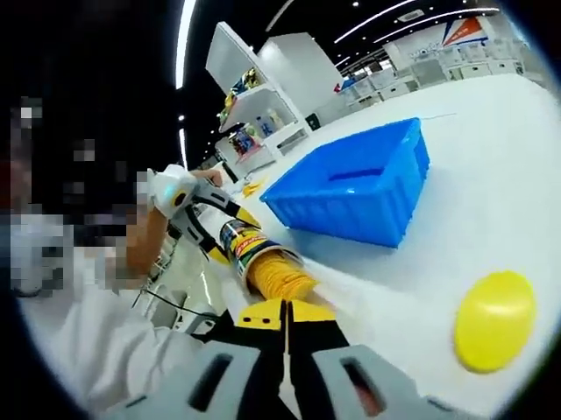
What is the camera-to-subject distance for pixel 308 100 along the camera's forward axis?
8.587 ft

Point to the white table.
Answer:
[491, 157]

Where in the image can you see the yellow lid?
[493,319]

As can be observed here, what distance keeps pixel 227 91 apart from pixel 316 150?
1.753 metres

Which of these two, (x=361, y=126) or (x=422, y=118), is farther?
(x=361, y=126)

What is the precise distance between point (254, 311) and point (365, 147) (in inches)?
10.99

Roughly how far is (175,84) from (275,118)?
2045 millimetres

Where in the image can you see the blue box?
[350,188]

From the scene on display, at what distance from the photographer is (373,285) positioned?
140 millimetres

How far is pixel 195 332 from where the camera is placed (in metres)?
0.380

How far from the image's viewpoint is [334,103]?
246.2 centimetres

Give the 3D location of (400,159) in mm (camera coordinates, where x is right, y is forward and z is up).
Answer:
(94, 134, 44)

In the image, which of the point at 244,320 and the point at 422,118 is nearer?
the point at 244,320

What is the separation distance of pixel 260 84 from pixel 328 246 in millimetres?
1376

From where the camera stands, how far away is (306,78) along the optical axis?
7.885 feet

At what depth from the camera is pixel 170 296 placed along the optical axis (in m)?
0.956

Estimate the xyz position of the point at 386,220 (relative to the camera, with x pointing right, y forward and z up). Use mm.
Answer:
(78, 136, -9)

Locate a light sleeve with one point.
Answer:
(80, 332)

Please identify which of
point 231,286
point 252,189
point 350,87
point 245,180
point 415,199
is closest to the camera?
point 415,199

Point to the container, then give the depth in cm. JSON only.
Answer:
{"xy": [238, 243], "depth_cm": 21.9}

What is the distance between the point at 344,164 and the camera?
331 millimetres

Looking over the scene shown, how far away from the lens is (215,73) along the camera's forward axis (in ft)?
4.633
